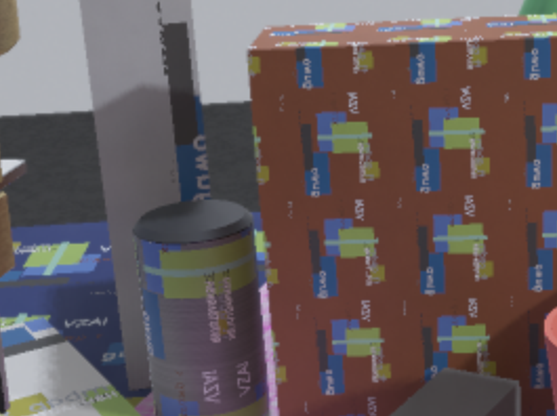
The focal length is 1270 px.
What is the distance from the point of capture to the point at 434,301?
646mm

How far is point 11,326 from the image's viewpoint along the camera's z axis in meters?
0.88

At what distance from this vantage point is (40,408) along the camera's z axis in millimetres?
751

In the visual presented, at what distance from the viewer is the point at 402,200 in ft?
2.07

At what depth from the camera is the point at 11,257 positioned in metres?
0.56

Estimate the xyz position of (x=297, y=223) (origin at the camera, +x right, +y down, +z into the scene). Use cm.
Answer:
(1.0, 0.8, 64.2)

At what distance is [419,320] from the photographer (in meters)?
0.65

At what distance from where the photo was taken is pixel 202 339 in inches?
27.38

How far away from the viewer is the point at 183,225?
693 mm

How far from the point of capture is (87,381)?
0.78 metres
